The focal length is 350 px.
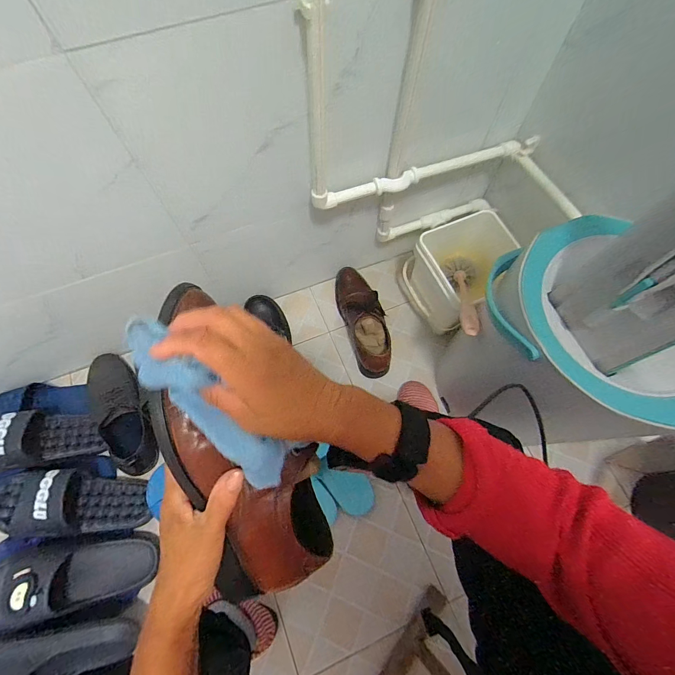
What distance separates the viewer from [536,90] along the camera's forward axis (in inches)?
25.33

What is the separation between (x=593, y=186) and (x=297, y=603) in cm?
91.3

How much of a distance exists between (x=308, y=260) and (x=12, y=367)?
664 millimetres

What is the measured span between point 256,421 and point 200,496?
0.088 metres

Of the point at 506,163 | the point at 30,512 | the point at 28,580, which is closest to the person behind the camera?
the point at 28,580

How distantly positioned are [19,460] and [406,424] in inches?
29.32

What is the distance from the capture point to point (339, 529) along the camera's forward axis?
0.704m

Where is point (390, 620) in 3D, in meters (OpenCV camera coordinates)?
(0.101, 0.537, 0.655)

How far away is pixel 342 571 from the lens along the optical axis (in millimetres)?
687

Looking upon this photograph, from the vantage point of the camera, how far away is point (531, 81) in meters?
0.651

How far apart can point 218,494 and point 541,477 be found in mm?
246

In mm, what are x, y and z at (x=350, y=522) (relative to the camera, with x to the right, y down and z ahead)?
(27, 378, 707)

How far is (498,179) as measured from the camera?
2.590ft

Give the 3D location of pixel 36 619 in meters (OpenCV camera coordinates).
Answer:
(-0.460, 0.432, 0.529)

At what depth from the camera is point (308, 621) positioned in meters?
0.657

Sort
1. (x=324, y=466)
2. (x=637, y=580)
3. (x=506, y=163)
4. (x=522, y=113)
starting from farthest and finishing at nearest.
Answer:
(x=506, y=163)
(x=522, y=113)
(x=324, y=466)
(x=637, y=580)

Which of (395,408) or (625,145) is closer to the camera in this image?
(395,408)

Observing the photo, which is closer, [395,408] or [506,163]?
[395,408]

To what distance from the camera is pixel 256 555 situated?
29.0 cm

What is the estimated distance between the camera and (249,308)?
2.623 feet

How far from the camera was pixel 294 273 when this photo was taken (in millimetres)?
837

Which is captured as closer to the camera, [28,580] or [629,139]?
[629,139]

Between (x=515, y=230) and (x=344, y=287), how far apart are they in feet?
1.348
